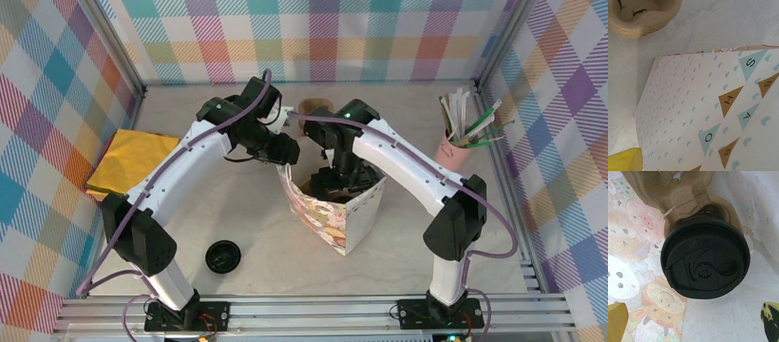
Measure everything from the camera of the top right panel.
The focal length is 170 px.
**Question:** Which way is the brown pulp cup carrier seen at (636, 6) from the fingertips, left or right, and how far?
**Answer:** 2.0 in left.

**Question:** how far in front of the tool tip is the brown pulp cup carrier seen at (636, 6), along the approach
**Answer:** 8.1 in.

